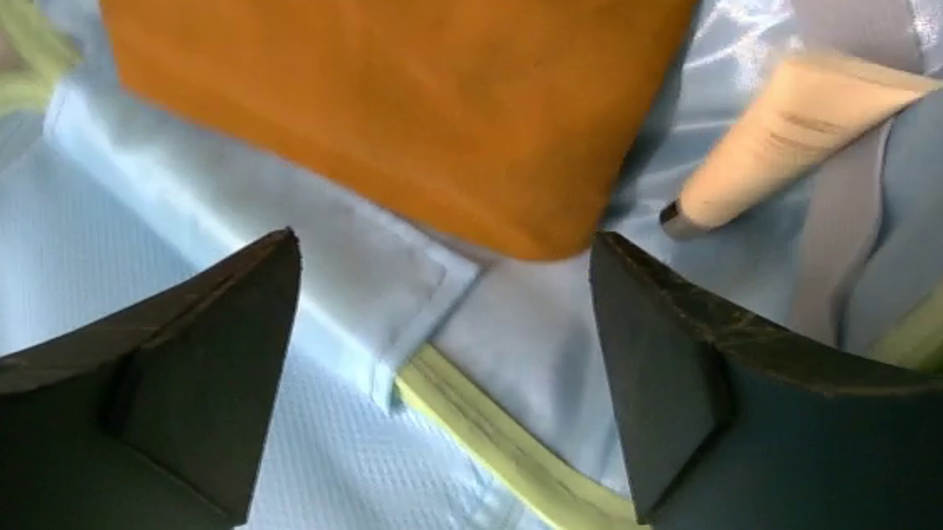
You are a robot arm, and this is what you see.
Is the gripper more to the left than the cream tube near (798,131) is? yes
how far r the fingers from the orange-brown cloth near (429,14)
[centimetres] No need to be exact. approx. 8 cm
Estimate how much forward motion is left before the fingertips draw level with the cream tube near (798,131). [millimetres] approx. 20 mm
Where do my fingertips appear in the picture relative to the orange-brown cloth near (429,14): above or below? below
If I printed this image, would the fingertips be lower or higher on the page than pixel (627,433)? higher
